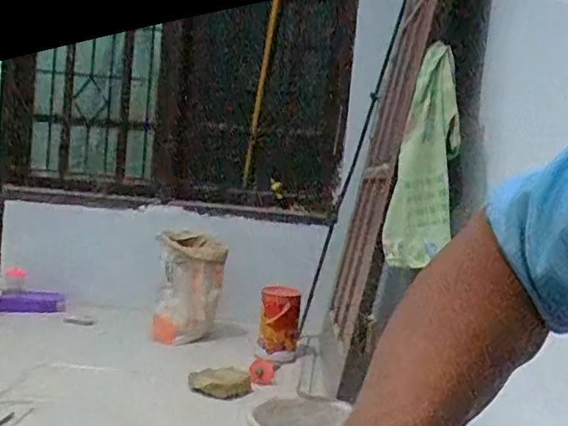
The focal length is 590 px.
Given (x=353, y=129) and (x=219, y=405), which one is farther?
(x=353, y=129)

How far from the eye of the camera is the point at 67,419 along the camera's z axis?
1573 mm

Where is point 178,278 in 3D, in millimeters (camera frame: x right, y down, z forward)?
(-387, 242, 2167)

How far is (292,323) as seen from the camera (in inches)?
84.13

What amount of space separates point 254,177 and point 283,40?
540 mm

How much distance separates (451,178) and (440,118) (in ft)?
0.494

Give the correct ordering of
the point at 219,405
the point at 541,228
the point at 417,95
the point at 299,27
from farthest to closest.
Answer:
the point at 299,27 > the point at 219,405 > the point at 417,95 > the point at 541,228

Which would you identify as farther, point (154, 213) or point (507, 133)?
point (154, 213)

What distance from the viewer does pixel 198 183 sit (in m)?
2.544

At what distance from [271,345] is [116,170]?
0.971 m

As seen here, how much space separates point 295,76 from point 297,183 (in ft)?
1.359

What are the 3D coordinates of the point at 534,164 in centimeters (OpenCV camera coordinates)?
(62.3, -12.1, 146.4)

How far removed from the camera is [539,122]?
146.2 centimetres

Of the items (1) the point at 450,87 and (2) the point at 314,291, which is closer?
(1) the point at 450,87

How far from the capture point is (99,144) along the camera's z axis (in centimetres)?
221.2

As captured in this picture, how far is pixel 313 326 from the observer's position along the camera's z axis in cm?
224.0

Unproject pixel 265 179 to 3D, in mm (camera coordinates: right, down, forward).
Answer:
(-73, -130, 2297)

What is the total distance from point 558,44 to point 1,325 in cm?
207.5

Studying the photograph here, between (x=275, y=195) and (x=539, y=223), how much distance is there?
1988 millimetres

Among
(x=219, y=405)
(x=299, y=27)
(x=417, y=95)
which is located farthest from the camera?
(x=299, y=27)

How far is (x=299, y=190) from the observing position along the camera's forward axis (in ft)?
7.665

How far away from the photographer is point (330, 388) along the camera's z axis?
6.392 feet

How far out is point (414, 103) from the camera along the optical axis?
1.431 metres
